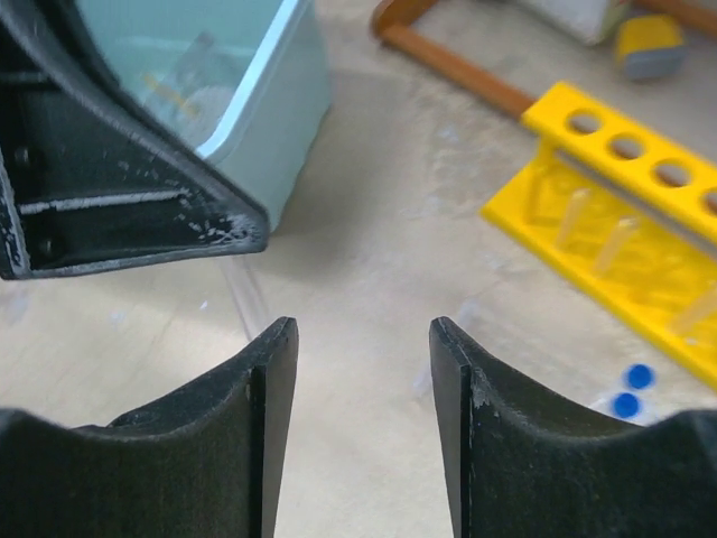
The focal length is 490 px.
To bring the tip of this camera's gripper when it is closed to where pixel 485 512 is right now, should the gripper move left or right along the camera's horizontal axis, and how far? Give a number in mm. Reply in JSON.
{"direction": "right", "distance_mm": 20}

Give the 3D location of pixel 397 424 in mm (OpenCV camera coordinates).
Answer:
(28, 112, 347)

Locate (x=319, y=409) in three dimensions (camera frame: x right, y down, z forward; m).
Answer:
(-0.029, 0.106, 0.363)

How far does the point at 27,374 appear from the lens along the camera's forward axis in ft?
1.396

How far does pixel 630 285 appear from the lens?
1.118 feet

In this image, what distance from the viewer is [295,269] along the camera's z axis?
416mm

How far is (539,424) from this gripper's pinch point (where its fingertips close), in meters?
0.085

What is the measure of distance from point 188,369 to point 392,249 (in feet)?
0.638

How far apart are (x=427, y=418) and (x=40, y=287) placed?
382 millimetres

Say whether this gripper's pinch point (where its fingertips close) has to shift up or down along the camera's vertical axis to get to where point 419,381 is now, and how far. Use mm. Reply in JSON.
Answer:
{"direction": "down", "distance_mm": 65}

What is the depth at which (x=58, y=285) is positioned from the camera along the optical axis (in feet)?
1.506

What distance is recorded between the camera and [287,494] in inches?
13.46

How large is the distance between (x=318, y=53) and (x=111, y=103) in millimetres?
291

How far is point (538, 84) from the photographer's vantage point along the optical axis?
0.445 metres

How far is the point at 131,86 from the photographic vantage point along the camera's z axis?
1.763ft

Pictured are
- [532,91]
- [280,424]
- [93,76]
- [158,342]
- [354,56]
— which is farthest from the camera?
[354,56]

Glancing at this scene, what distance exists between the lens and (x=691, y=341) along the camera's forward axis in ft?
1.041

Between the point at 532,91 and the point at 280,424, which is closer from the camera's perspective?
the point at 280,424

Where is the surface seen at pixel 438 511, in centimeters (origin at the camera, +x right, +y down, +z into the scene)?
(5.3, 16.1, 31.7)

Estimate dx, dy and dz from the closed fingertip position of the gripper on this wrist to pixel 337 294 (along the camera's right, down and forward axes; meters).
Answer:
(-0.019, 0.003, 0.250)

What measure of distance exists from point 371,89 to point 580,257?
261 millimetres

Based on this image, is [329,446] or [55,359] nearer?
[329,446]

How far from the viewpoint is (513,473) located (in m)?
0.064

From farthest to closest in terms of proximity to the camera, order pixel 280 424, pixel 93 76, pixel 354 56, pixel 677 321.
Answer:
1. pixel 354 56
2. pixel 677 321
3. pixel 93 76
4. pixel 280 424

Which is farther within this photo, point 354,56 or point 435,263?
point 354,56

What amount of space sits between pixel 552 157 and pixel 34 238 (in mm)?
340

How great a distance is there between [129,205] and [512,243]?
298mm
